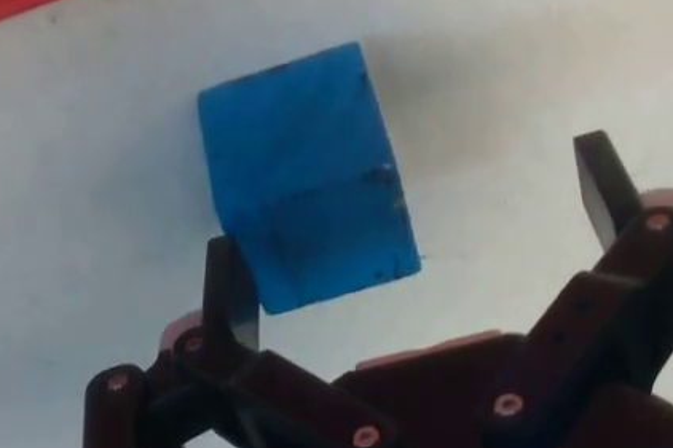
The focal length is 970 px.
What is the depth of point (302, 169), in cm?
25.1
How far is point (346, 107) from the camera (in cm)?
25.7
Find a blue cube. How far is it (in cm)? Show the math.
Position in the image: (300, 155)
Opposite edges: (272, 69), (338, 296)
Span in the image = √((338 - 272)² + (296 - 69)²) = 236 px
Real span ≈ 6.6 cm
Distance from the camera = focal length · real span / span in the image = 970 · 6.6 / 236 = 27.1 cm
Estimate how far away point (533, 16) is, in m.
0.274
